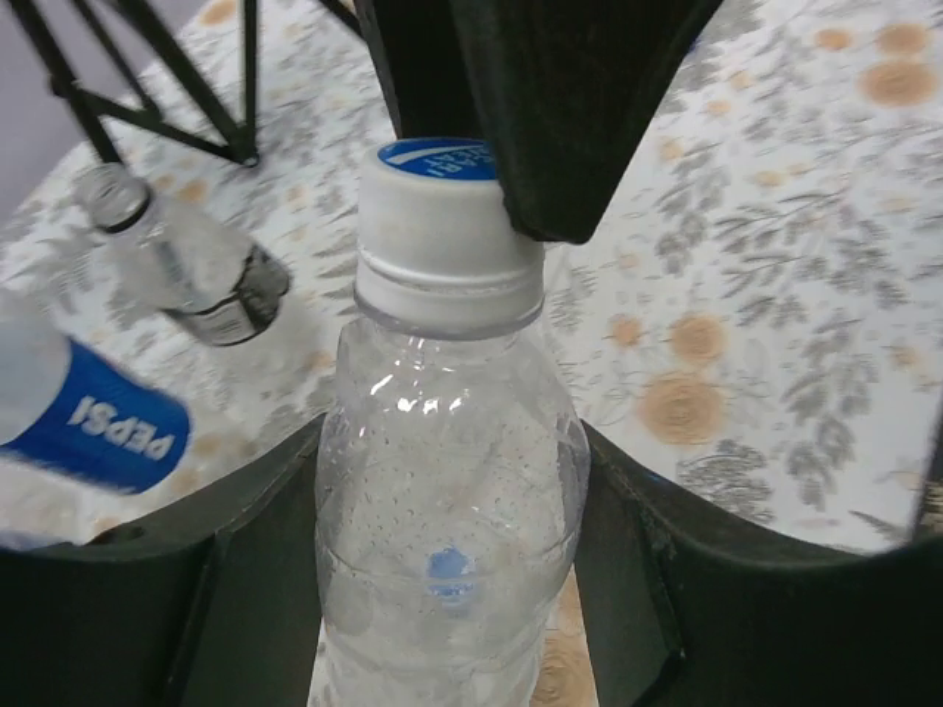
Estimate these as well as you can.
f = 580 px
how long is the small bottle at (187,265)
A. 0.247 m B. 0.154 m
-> B
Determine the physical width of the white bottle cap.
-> 0.026 m
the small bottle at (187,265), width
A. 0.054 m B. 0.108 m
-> A
